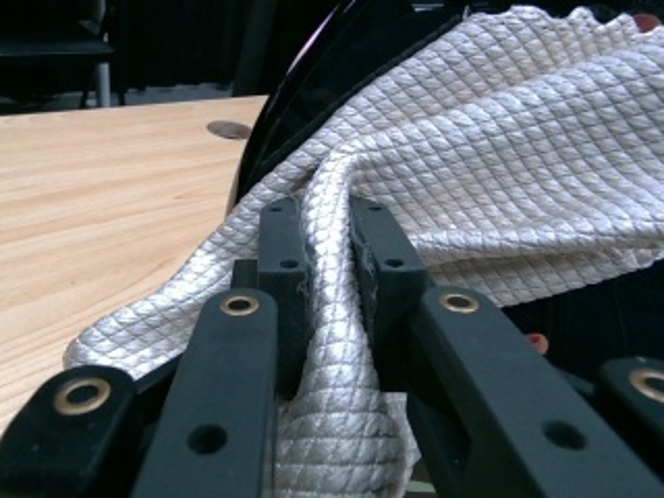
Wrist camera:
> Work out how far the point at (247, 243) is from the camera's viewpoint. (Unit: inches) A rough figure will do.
about 5 in
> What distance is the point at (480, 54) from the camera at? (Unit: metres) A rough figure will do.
about 0.12 m
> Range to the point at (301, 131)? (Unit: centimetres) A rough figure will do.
about 13 cm
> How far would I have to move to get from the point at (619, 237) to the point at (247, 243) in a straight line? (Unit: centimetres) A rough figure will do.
about 9 cm
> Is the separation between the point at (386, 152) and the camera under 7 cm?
no
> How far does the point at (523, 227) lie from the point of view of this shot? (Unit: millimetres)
about 118 mm
